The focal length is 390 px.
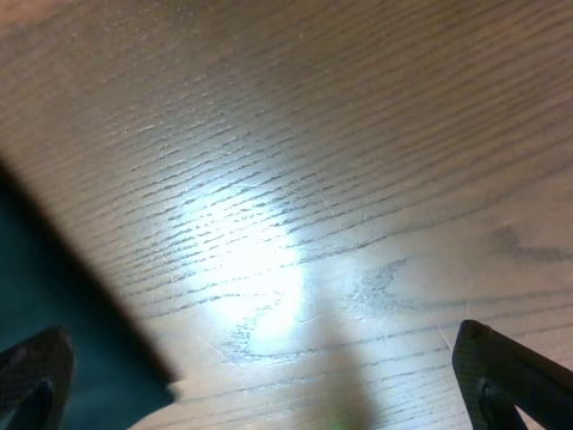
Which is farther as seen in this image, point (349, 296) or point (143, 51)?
point (349, 296)

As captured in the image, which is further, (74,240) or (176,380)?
(176,380)

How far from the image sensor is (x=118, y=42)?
16.8 centimetres

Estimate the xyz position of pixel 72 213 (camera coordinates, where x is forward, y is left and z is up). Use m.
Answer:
(0.204, 0.117, 0.001)

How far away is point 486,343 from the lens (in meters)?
0.086

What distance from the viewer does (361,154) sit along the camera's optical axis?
0.195 meters

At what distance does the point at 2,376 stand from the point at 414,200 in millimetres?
187

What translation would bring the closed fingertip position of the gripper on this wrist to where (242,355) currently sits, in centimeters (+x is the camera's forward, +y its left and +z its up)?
(15.7, 2.2, -5.7)

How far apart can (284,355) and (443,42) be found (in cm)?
19.8

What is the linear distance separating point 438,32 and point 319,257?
12.4 cm

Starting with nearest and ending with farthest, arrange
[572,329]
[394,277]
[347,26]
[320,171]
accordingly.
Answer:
[347,26] → [320,171] → [394,277] → [572,329]

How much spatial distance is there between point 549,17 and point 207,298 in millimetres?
217

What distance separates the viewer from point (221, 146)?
0.625 feet

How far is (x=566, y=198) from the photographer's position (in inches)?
8.24

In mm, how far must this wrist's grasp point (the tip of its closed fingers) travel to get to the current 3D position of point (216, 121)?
124

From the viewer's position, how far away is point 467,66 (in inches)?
7.04

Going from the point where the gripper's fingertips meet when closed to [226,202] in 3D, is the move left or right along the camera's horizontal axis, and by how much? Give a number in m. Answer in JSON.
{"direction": "left", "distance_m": 0.025}

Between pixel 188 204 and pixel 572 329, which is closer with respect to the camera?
pixel 188 204

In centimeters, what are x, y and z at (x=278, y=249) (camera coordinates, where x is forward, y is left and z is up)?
(21.7, 0.5, -1.9)

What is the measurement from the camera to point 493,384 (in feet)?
0.267

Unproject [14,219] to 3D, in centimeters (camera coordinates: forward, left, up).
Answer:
(20.4, 15.1, -0.2)

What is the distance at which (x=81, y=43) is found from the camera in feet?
0.550

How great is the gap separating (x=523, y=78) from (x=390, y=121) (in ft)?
0.199

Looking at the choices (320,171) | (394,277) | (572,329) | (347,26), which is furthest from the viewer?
(572,329)

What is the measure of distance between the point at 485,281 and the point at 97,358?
0.807 ft

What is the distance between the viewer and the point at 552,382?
7.0 centimetres

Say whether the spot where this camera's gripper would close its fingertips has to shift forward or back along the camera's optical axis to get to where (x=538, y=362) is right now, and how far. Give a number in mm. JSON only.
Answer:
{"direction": "back", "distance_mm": 18}
